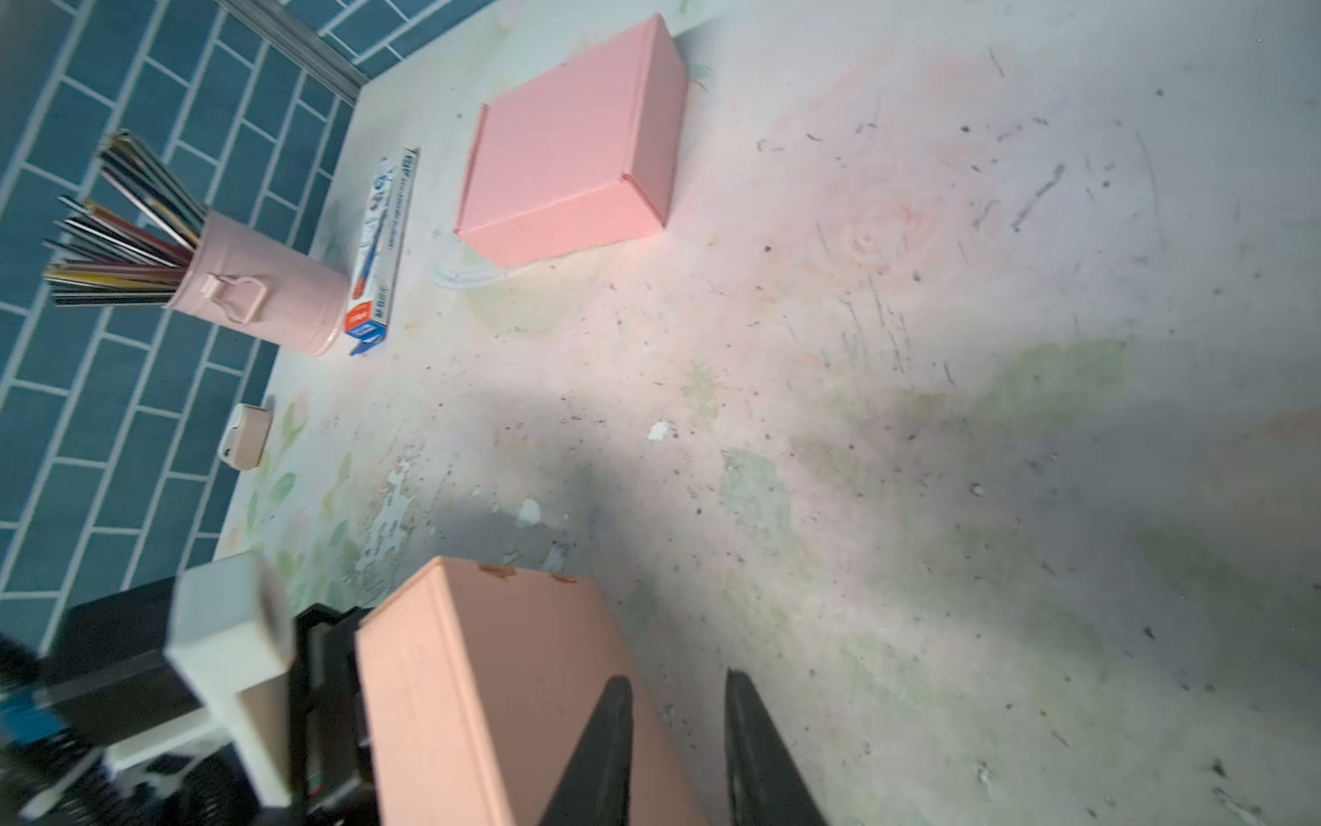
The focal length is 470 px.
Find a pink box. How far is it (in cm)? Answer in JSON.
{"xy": [575, 147], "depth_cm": 27.8}
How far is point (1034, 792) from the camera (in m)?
0.148
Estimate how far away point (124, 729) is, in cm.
13.3
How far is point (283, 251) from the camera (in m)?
0.448
